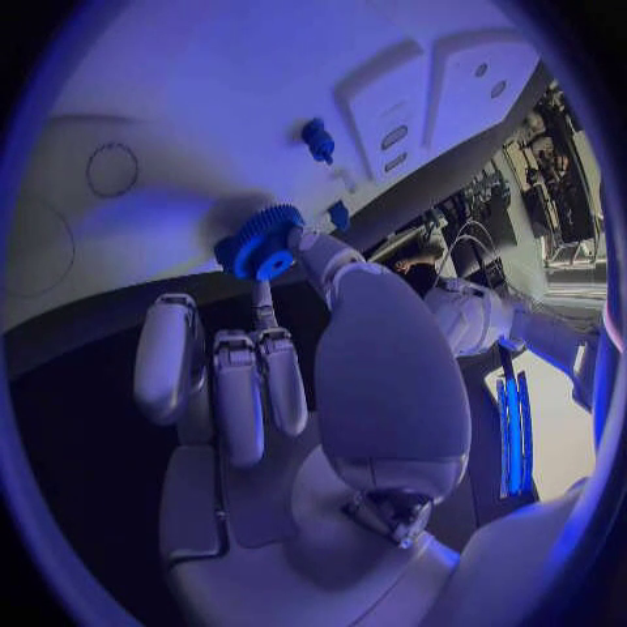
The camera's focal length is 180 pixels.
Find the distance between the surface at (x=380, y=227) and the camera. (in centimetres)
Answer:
37.6
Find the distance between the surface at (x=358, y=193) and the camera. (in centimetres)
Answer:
18.0
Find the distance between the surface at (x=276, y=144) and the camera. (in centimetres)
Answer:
8.0
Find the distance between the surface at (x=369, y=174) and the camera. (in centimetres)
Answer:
14.8
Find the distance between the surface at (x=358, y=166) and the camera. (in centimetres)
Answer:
13.2
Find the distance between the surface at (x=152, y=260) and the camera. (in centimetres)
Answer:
9.5
